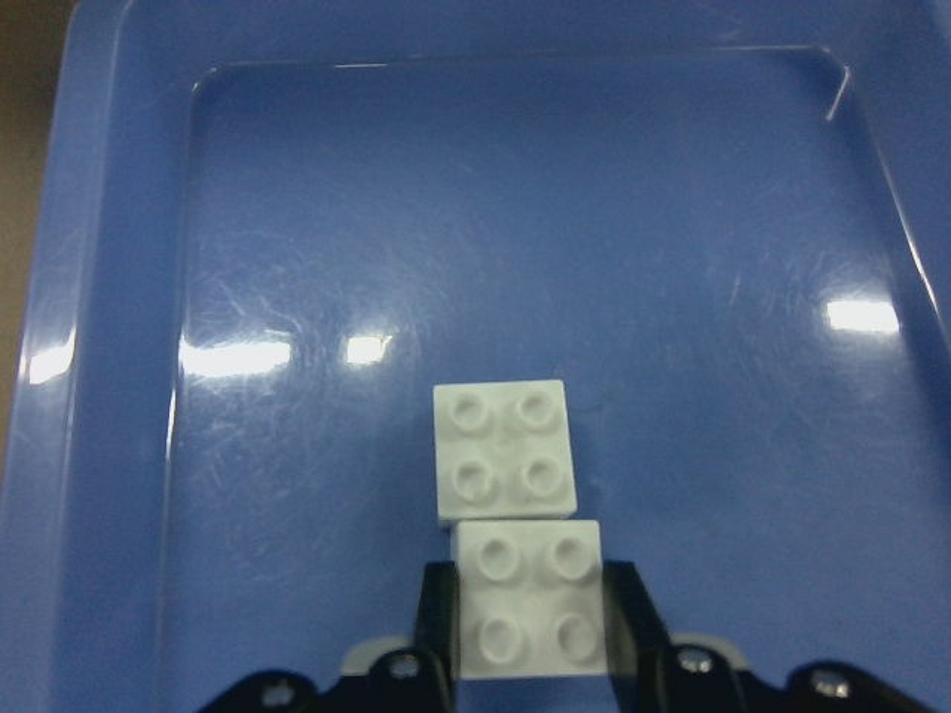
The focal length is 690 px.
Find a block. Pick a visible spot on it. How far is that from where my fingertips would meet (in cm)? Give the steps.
Where the fingertips would meet: pixel (529, 605), depth: about 16.0 cm
Block: pixel (502, 446), depth: about 16.1 cm
Forward = object depth - fingertip depth = 16.1 - 16.0 = 0.1 cm
Right of the fingertips: about -0.6 cm
Down from the fingertips: about -3.7 cm
Distance = sqrt(forward^2 + right^2 + down^2) = sqrt(0.1^2 + (-0.6)^2 + (-3.7)^2) = 3.7 cm
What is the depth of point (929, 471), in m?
0.185
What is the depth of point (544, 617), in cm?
14.6
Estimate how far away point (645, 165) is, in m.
0.215
